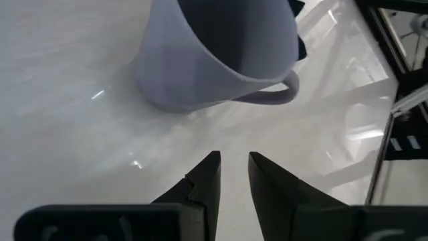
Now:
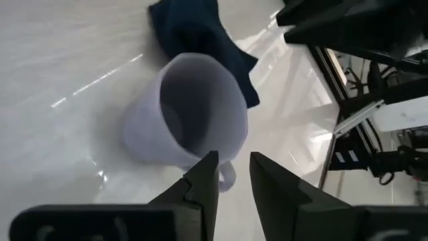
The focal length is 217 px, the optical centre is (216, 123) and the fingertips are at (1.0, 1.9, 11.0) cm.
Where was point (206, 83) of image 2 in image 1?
[241, 5]
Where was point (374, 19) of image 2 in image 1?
out of view
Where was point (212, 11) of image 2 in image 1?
out of view
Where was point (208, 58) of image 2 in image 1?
out of view
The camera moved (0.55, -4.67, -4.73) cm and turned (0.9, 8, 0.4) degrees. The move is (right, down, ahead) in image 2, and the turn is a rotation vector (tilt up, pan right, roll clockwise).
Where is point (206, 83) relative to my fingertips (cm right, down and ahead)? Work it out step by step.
Match in image 1: (241, 5)
Lens distortion: small
With the camera's turn undone = (241, 5) rotated by (-0.9, -8, -0.4) degrees = (210, 10)
Shift in y = 10 − 83 = -73 px
Pixels from centre = 10 − 123 = -113 px
Depth = (focal length × move down − pixels from centre × move ahead) ÷ shift = (217 × (-4.67) − (-113) × (-4.73)) ÷ (-73) = (-1013.39 − 534.49) ÷ (-73) = -1547.88 ÷ (-73) = 21.2 cm
Right of the camera = (x − centre x) × depth ÷ focal length = (206 − 216) × 21.2 ÷ 217 = -1.0 cm
Down from the camera = (y − centre y) × depth ÷ focal length = (83 − 123) × 21.2 ÷ 217 = -3.9 cm
From the fingertips = (right, down, depth) − fingertips = (-1.0, -3.9, 21.2) − (1.0, 1.9, 11.0) = (-2.0, -5.8, 10.2) cm
Between the fingers? no
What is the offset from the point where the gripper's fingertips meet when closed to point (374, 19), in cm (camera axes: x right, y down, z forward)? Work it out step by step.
Match in image 1: out of view, so can't triangulate
Depth by eye ≈ 13.6 cm
Right of the camera = (x − centre x) × depth ÷ focal length = (374 − 216) × 13.6 ÷ 217 = 9.9 cm
Down from the camera = (y − centre y) × depth ÷ focal length = (19 − 123) × 13.6 ÷ 217 = -6.5 cm
From the fingertips = (right, down, depth) − fingertips = (9.9, -6.5, 13.6) − (1.0, 1.9, 11.0) = (8.9, -8.4, 2.6) cm
Between the fingers? no
